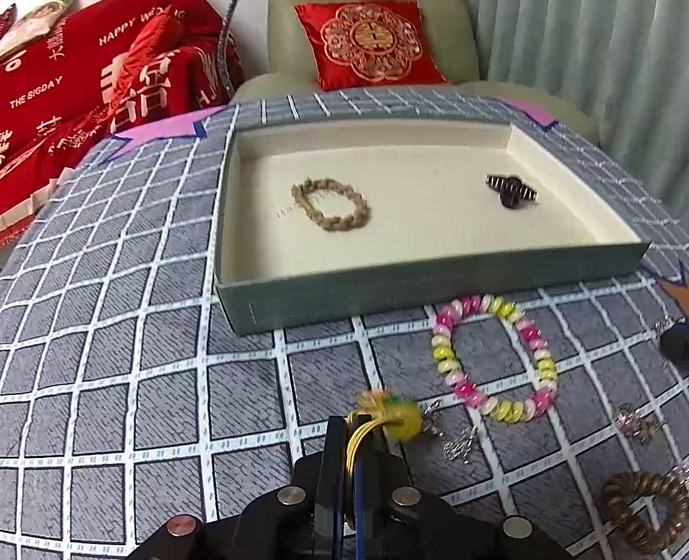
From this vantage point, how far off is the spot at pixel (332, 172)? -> about 28.5 centimetres
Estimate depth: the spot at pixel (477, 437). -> about 13.2 centimetres
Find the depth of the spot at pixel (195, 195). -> about 27.4 centimetres
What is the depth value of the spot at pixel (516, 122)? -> about 45.7 centimetres
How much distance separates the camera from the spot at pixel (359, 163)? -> about 29.9 centimetres
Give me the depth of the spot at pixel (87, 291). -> about 19.6 centimetres
